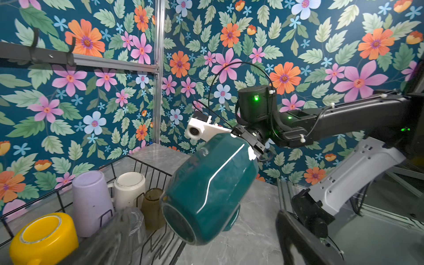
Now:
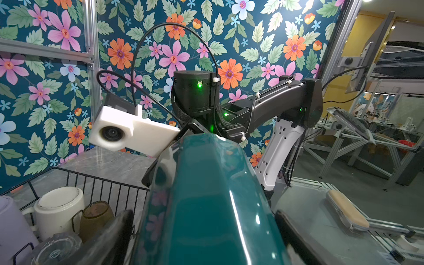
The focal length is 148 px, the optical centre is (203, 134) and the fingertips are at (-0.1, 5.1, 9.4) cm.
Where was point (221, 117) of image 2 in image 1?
[279, 122]
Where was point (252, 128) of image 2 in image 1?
[317, 136]
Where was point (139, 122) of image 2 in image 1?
[207, 126]
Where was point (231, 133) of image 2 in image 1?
[288, 135]
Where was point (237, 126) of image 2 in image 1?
[297, 129]
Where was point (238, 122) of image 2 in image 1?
[299, 125]
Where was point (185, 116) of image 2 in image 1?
[244, 122]
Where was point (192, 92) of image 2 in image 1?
[251, 104]
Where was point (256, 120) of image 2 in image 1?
[324, 128]
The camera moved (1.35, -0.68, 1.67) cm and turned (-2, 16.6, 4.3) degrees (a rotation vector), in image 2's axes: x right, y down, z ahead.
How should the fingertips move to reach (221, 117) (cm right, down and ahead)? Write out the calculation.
Match in image 1: (279, 122)
Lens distortion: small
With the camera's turn undone = (279, 122) rotated by (2, -16.6, -4.3) degrees = (230, 114)
Shift in x = 230 - 221 = 9 px, too small to triangulate
Depth by eye ≈ 26.3 cm
Right of the camera ≈ 3.2 cm
Down from the camera ≈ -2.7 cm
From the fingertips = (right, down, depth) - fingertips = (3.2, -2.7, 26.3) - (-0.1, 5.1, 9.4) = (3.3, -7.8, 16.9) cm
If I closed now, would that point be between the fingertips? no
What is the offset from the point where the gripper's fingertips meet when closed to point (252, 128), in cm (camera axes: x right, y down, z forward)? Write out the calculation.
Match in image 1: (317, 136)
Lens distortion: small
With the camera's turn undone = (317, 136) rotated by (2, -16.6, -4.3) degrees = (260, 125)
Shift in x = 260 - 252 = 8 px, too small to triangulate
Depth by eye ≈ 30.3 cm
Right of the camera = (x - centre x) · depth / focal length = (252 - 203) · 30.3 / 148 = 10.0 cm
Down from the camera = (y - centre y) · depth / focal length = (128 - 134) · 30.3 / 148 = -1.2 cm
From the fingertips = (right, down, depth) - fingertips = (10.0, -1.2, 30.3) - (-0.1, 5.1, 9.4) = (10.1, -6.3, 20.9) cm
If I closed now, would that point be between the fingertips? no
